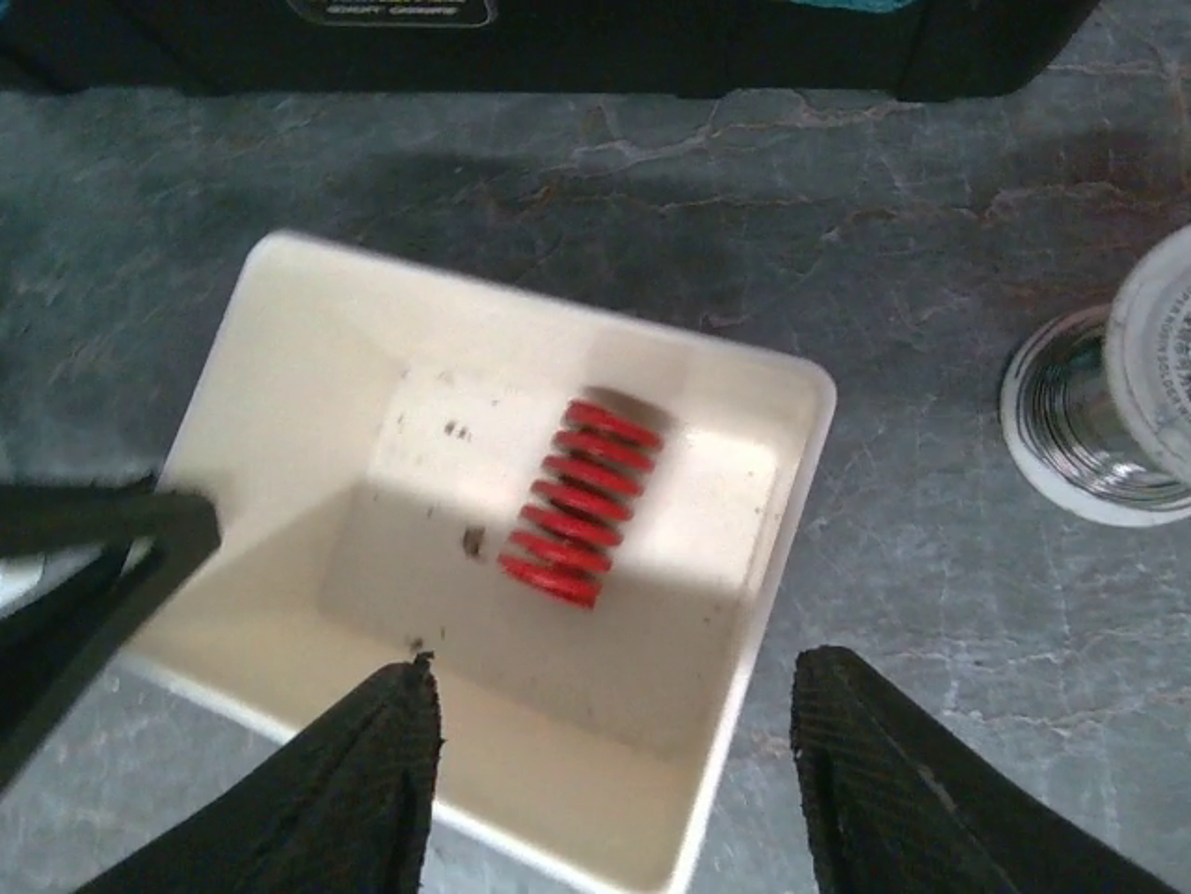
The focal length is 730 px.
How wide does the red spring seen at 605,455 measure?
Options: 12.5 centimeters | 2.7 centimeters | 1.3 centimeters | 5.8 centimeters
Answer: 2.7 centimeters
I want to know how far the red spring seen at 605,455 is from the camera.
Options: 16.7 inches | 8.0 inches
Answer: 8.0 inches
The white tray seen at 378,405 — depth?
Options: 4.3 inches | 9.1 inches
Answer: 9.1 inches
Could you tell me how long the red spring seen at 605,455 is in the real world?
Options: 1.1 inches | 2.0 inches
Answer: 2.0 inches
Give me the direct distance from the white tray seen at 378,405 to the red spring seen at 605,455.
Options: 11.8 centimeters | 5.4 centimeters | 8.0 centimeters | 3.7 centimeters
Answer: 8.0 centimeters
